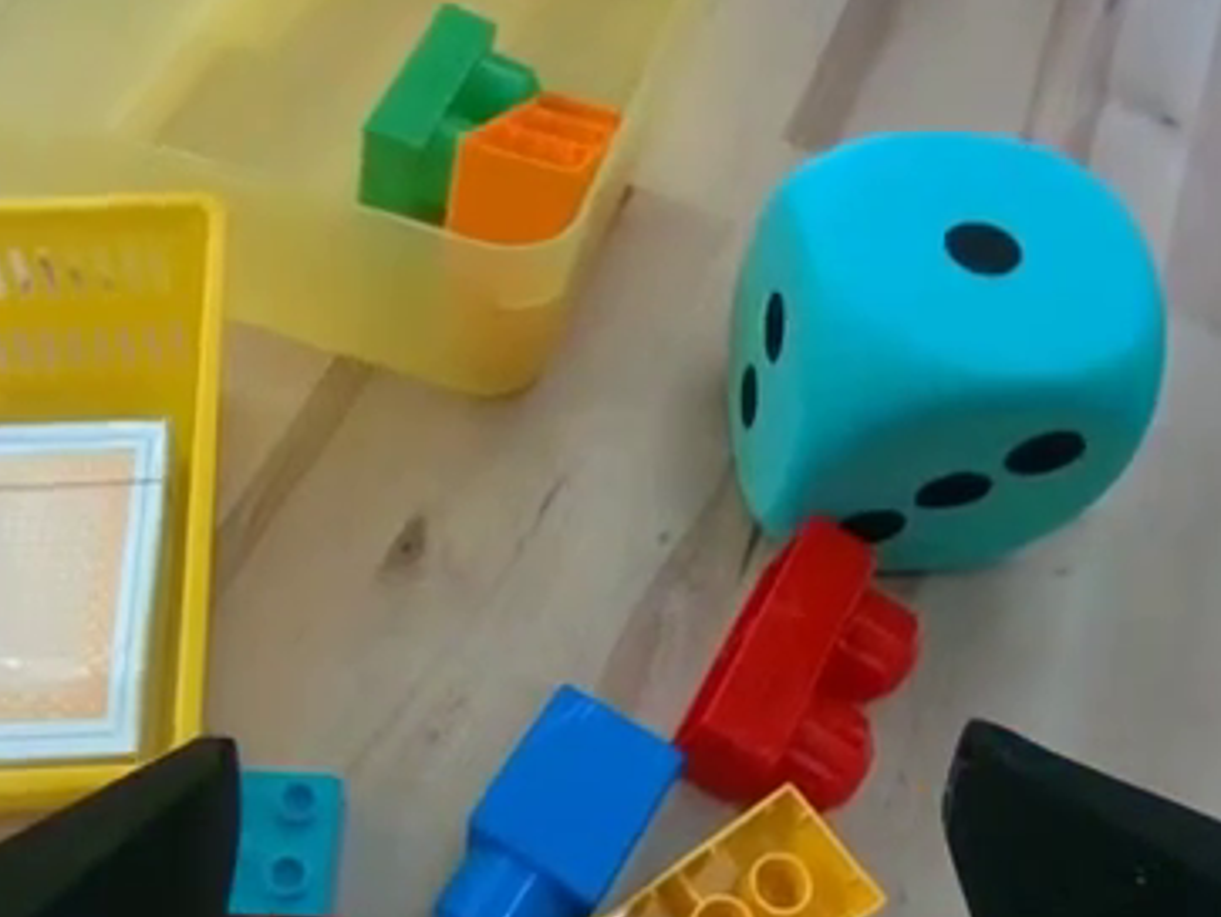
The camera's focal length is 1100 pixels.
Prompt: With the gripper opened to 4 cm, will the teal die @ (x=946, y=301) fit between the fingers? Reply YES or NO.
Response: NO

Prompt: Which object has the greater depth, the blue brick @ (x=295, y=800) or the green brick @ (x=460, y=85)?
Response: The green brick

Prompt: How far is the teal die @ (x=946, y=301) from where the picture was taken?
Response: 23.2 cm

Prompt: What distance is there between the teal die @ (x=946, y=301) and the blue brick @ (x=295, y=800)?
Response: 17.6 cm

